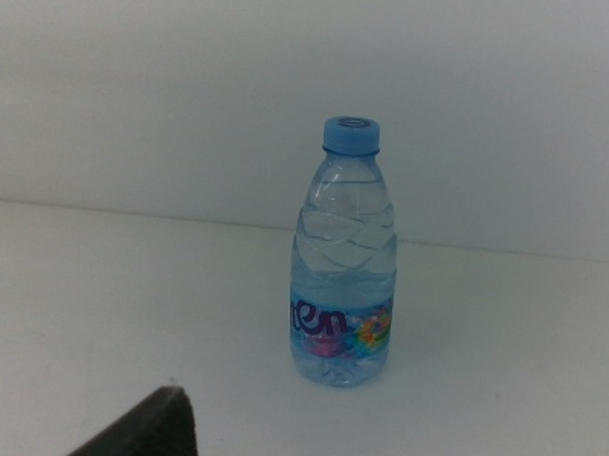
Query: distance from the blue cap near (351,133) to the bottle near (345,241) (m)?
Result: 0.062 m.
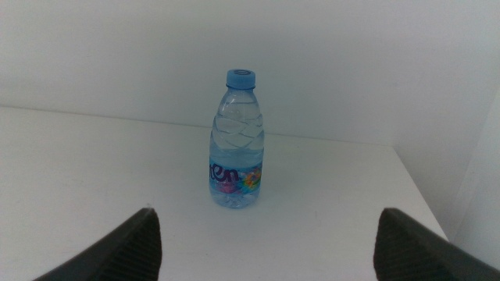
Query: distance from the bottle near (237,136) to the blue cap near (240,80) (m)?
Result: 0.062 m.
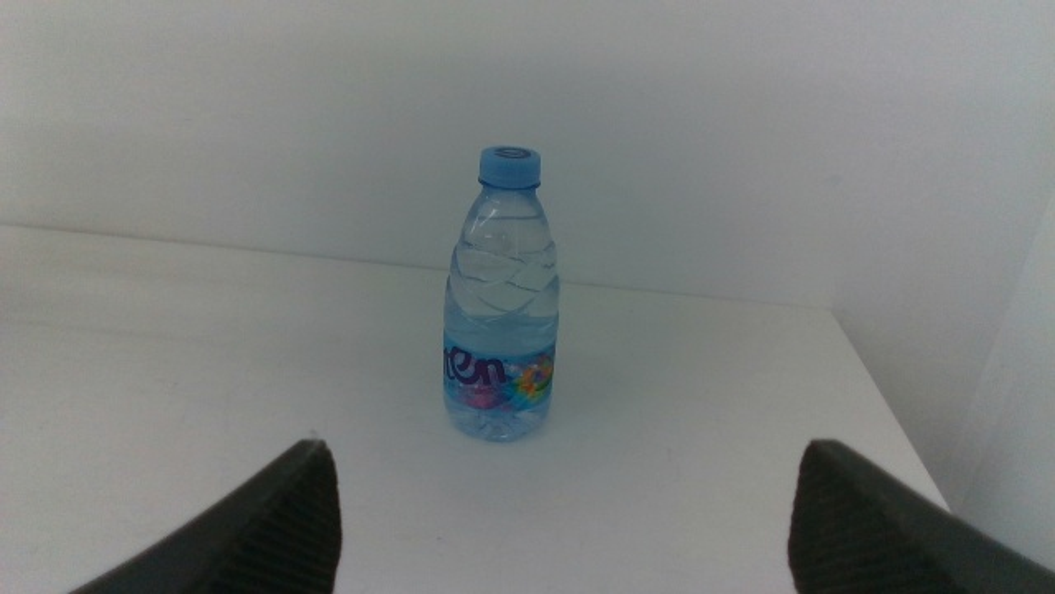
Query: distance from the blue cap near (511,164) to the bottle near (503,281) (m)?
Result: 0.062 m.
